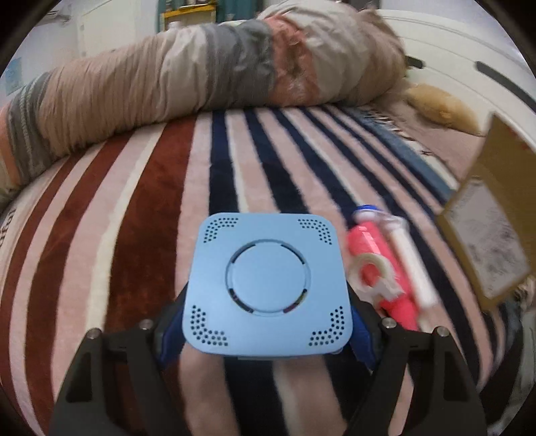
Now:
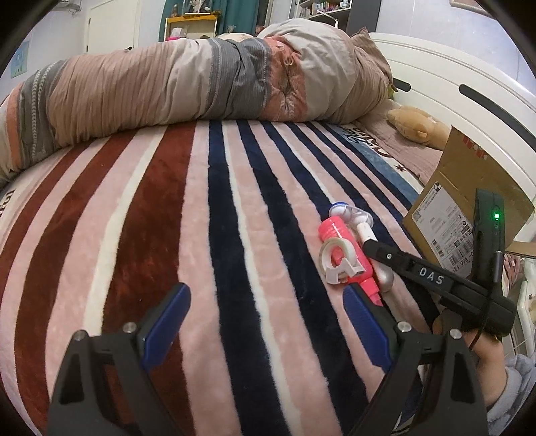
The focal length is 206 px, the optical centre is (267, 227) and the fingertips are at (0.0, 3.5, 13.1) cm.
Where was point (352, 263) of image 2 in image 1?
[390, 284]
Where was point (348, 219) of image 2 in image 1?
[378, 224]
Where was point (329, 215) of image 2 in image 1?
[356, 219]
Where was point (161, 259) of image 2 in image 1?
[155, 289]
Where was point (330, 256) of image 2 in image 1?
[361, 273]
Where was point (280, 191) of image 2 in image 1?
[295, 191]
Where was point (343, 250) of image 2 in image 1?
[378, 267]
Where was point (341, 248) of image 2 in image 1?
[376, 265]
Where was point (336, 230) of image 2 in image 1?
[369, 243]
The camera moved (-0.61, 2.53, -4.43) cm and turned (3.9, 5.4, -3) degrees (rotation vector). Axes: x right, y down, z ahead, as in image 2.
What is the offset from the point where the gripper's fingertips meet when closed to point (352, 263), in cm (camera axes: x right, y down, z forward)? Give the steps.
Match in image 1: (390, 284)
Lens distortion: too large to triangulate
Depth by eye ≈ 17.2 cm
Right of the camera ≈ 7.6 cm
Down from the camera ≈ 3.3 cm
Offset = (right, down, depth) − fingertips = (7.6, 3.3, 17.2) − (0.0, 3.5, 13.1) = (7.6, -0.2, 4.1) cm
If I closed now, would that point be between the fingertips? no
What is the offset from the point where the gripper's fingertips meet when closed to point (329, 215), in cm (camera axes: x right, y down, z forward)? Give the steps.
Match in image 1: (356, 219)
Lens distortion: small
With the camera's turn undone = (356, 219) rotated by (-3.9, -5.4, 3) degrees = (334, 237)
Parallax in y = 237 − 215 = 22 px
Pixels from centre = 237 − 227 = 10 px
Depth = (focal length × move down − pixels from centre × move ahead) / parallax = (206 × 2.53 − 10 × (-4.43)) / 22 = (521.18 − (-44.3)) / 22 = 565.48 / 22 = 25.7 cm
Right of the camera ≈ 7.9 cm
Down from the camera ≈ -1.5 cm
Offset = (right, down, depth) − fingertips = (7.9, -1.5, 25.7) − (0.0, 3.5, 13.1) = (7.9, -5.0, 12.6) cm
If I closed now, would that point be between the fingertips? no
